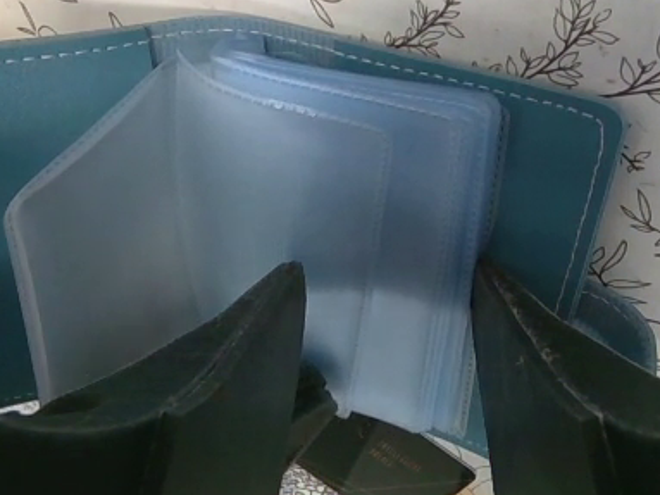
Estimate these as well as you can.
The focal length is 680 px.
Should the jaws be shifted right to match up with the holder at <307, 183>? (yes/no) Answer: no
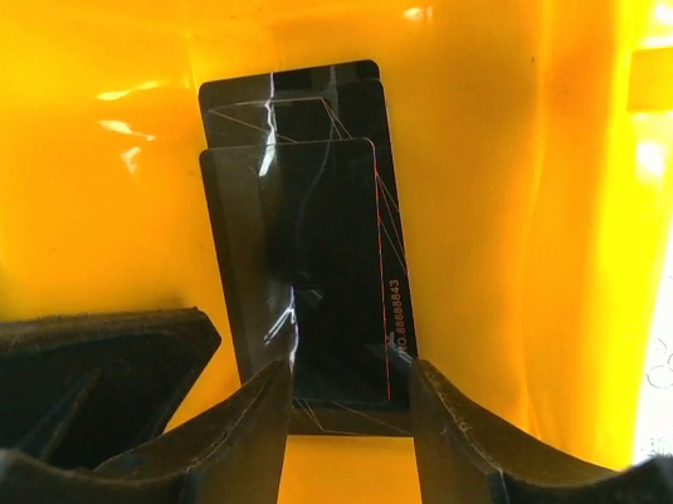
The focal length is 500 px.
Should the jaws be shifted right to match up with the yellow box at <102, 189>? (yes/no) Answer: no
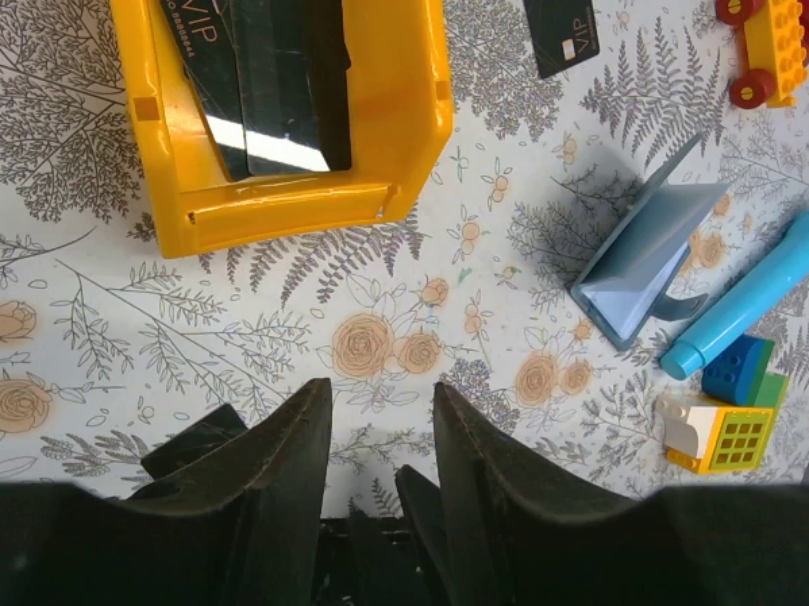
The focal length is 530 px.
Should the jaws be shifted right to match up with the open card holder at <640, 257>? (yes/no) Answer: yes
